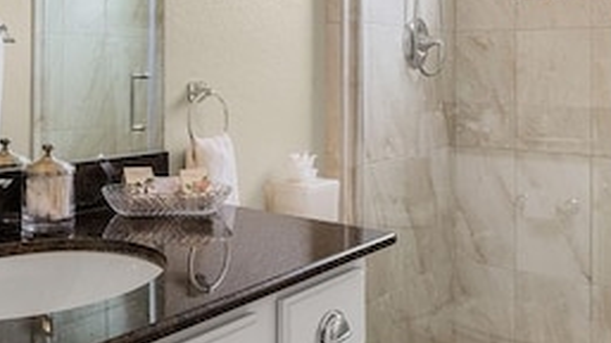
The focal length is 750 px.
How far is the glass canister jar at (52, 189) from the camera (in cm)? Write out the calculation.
Endpoints: (48, 142), (48, 232)
Real size: about 15.6 cm
Apparent size = 232 - 142 = 90 px
Depth = focal length * real size / apparent size = 750 * 15.6 / 90 = 130.0 cm
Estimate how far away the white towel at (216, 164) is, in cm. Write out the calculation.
Endpoints: (226, 133), (227, 201)
Real size: about 15.6 cm
Apparent size = sqrt((227 - 226)^2 + (201 - 133)^2) = 68 px
Depth = focal length * real size / apparent size = 750 * 15.6 / 68 = 172.1 cm
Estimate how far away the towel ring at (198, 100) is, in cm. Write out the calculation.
Endpoints: (196, 81), (196, 139)
Real size: about 13.6 cm
Apparent size = 139 - 81 = 58 px
Depth = focal length * real size / apparent size = 750 * 13.6 / 58 = 175.9 cm
